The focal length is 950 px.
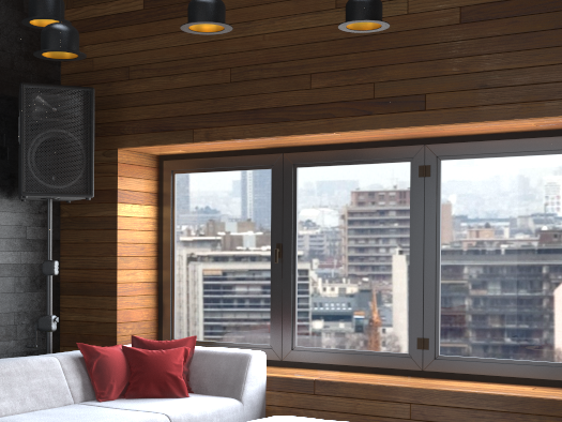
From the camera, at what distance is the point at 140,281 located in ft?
21.2

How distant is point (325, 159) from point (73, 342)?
83.7 inches

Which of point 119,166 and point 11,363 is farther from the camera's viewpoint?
point 119,166

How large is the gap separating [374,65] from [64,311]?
107 inches

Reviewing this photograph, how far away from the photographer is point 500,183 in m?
5.51

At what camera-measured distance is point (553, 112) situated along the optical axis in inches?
194

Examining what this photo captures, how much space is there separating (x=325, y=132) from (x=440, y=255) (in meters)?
1.00

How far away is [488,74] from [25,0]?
10.1ft

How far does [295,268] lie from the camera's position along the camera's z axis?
6.12m

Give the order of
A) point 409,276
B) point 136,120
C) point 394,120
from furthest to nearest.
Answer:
1. point 136,120
2. point 409,276
3. point 394,120

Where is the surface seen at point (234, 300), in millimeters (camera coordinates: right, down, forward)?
(-309, 600, 6339)

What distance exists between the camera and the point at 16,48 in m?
6.19

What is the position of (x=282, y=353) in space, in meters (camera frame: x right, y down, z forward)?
(0.01, 0.93, 6.13)

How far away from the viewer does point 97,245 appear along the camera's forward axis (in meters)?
6.33

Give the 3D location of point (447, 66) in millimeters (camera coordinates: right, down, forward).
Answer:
(891, -766, 5205)

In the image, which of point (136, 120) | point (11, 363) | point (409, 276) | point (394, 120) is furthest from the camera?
point (136, 120)

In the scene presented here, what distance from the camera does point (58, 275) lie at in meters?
6.47

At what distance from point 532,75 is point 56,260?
3.03m

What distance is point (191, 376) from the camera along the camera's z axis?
5.57 m

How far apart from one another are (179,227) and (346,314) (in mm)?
1395

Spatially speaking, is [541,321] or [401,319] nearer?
[541,321]

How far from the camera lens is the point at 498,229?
5506 millimetres

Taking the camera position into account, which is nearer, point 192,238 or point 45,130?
point 45,130
